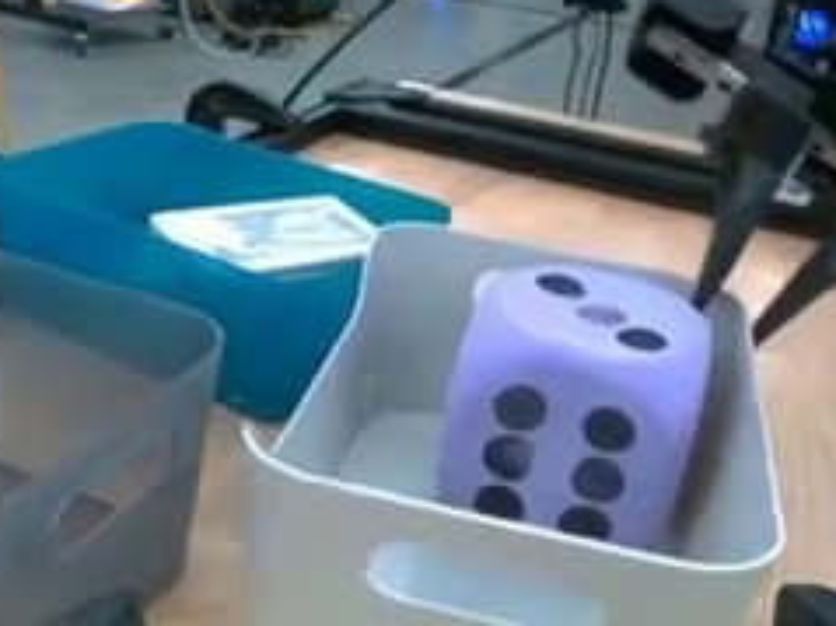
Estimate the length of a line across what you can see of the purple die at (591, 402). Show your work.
Real size ~ 7.8 cm
Edge pixels: (455, 372), (697, 426)
Size in the image = sqrt((697 - 455)**2 + (426 - 372)**2) = 248 px
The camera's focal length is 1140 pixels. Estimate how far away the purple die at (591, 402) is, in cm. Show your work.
Distance from the camera = focal length * real size / size in the image = 1140 * 7.8 / 248 = 35.9 cm
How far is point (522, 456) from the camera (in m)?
0.374
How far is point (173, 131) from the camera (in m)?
0.579
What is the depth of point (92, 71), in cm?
404.2
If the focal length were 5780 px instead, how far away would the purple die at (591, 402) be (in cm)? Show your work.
Distance from the camera = focal length * real size / size in the image = 5780 * 7.8 / 248 = 181.8 cm
